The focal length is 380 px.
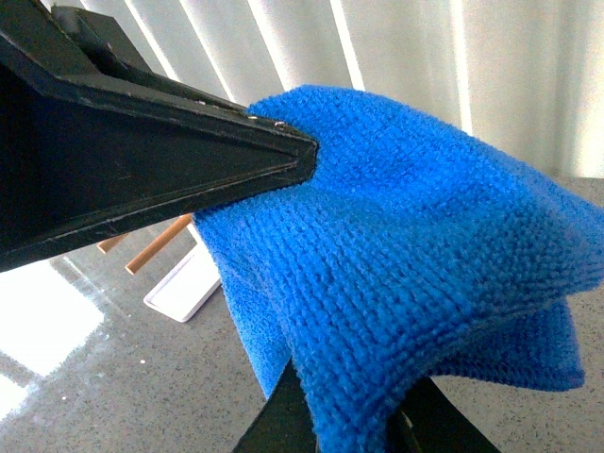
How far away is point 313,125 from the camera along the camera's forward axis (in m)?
0.104

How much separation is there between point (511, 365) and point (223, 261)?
71 millimetres

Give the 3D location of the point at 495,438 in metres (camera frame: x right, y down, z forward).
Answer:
(0.157, 0.167, 0.300)

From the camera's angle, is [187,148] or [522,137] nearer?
[187,148]

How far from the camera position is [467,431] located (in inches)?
2.30

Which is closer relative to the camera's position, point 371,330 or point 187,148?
point 371,330

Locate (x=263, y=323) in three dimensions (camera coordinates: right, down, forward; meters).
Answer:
(-0.011, 0.026, 0.106)

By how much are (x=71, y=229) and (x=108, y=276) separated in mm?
706

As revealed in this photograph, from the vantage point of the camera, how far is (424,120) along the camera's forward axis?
100mm

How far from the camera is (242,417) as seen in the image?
1.286 feet

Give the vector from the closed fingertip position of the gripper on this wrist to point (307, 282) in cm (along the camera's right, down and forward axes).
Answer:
(-0.7, -1.3, -3.2)

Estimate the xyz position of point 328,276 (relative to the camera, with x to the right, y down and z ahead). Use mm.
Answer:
(5, 8, 67)

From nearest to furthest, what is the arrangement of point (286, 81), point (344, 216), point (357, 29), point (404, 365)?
point (404, 365)
point (344, 216)
point (357, 29)
point (286, 81)

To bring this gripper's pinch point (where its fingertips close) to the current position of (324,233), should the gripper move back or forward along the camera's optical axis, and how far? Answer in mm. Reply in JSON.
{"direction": "back", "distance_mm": 25}

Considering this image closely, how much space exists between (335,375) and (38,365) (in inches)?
27.56

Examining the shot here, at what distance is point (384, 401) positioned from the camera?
62 millimetres

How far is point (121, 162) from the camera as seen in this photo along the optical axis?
9.2 centimetres

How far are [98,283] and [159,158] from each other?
72.8 centimetres

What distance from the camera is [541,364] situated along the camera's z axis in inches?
3.21

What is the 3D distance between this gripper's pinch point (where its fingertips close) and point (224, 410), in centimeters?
36.4

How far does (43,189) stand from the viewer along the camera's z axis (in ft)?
0.307

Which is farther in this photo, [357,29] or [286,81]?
[286,81]

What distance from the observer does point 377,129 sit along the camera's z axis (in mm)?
100

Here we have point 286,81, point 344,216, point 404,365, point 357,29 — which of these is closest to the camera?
point 404,365

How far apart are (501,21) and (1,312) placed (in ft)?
3.293

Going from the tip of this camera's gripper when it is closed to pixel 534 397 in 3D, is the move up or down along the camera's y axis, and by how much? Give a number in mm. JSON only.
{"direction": "down", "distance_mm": 118}

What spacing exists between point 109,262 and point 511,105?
2.494 ft
